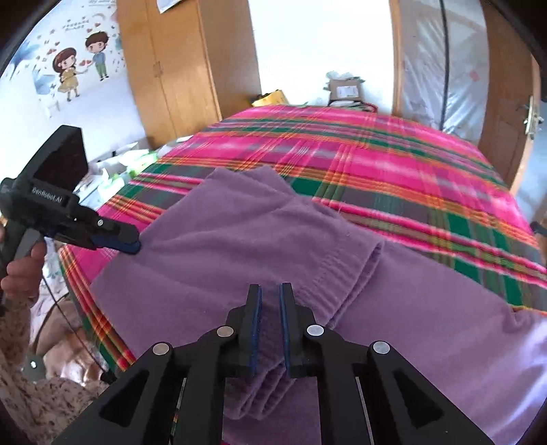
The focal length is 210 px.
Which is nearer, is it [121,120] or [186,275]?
[186,275]

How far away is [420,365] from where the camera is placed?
8.5cm

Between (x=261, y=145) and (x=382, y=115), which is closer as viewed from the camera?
(x=261, y=145)

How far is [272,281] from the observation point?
0.444 feet

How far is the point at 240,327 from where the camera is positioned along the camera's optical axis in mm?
82

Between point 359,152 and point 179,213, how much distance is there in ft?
0.943

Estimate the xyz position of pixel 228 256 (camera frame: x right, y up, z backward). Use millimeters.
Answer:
(-34, -16, -158)

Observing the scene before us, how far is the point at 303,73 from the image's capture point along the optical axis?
113.1cm

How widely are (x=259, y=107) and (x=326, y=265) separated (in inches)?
26.36

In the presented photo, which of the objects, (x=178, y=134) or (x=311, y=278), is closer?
(x=311, y=278)

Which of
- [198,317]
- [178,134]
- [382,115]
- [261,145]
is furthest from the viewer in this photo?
[178,134]

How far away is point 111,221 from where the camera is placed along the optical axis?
14.7 centimetres

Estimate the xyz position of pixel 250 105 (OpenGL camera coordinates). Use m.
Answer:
(-0.159, 0.911, -1.276)

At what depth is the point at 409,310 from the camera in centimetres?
11.2

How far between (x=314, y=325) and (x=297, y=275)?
2.21 inches

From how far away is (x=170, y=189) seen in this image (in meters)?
0.300

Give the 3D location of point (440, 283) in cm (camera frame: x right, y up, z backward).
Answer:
(12.6, -3.7, -11.9)

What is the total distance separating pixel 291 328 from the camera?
81 millimetres

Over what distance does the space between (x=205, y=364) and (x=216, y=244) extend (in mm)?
117

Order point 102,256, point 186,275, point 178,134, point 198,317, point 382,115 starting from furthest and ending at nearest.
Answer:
point 178,134, point 382,115, point 102,256, point 186,275, point 198,317

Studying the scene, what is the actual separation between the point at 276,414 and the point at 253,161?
322 mm

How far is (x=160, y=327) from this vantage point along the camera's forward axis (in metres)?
0.122

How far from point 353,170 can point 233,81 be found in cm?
120.9
